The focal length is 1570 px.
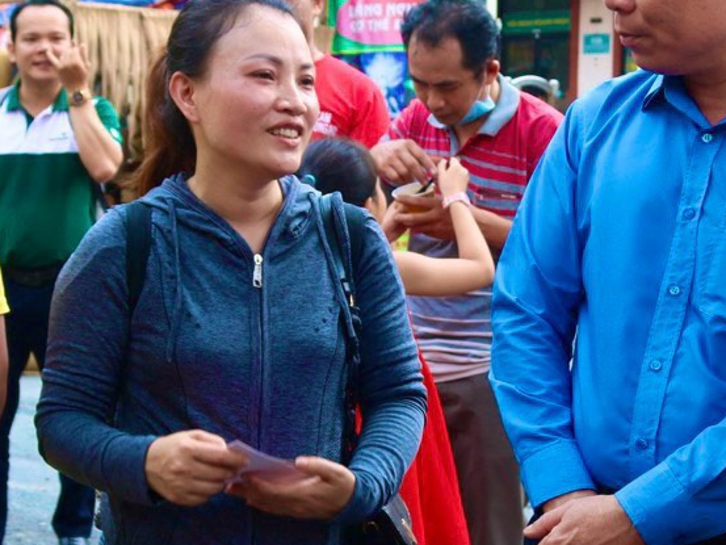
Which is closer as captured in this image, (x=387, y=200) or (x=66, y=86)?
(x=387, y=200)

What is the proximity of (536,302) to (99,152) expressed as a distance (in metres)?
3.76

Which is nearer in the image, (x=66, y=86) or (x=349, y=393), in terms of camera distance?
(x=349, y=393)

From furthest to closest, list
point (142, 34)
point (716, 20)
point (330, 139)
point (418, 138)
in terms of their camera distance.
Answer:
1. point (142, 34)
2. point (418, 138)
3. point (330, 139)
4. point (716, 20)

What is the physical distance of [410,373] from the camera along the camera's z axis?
2787 mm

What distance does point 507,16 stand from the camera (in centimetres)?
2307

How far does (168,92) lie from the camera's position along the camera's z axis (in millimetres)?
2826

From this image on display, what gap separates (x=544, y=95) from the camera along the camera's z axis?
8434 millimetres

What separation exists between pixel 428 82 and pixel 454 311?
69 cm

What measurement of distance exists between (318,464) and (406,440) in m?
0.31

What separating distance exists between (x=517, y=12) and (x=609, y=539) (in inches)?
829

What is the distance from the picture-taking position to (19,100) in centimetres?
634

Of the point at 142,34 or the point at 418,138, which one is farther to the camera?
the point at 142,34

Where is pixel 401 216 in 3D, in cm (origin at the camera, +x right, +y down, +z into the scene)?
(11, -15, 435)

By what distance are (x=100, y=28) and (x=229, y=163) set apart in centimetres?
773

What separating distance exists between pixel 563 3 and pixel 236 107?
20.0 meters

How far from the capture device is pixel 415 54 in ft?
15.4

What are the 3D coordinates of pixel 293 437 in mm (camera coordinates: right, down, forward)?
(-116, 277, 2614)

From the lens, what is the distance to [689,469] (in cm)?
228

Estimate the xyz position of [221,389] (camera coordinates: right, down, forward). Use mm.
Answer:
(-231, 191, 2568)

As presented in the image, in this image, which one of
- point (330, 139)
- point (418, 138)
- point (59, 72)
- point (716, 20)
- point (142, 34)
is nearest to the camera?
point (716, 20)

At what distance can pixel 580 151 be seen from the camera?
268 centimetres

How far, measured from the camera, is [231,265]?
263 cm
